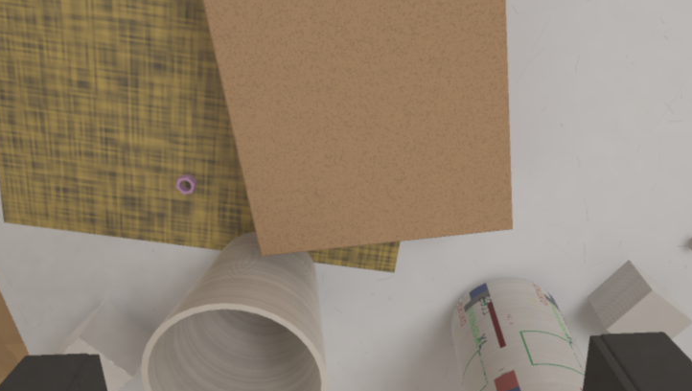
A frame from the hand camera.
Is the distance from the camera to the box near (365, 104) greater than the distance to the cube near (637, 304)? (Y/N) N
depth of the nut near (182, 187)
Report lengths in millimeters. Roughly 343 mm
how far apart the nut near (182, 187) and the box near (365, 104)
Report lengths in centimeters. Roughly 13.3 cm
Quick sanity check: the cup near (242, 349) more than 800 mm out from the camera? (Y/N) N
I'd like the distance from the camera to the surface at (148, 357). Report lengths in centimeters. Roughly 27.7 cm
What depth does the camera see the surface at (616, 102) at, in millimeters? Roughly 317 mm
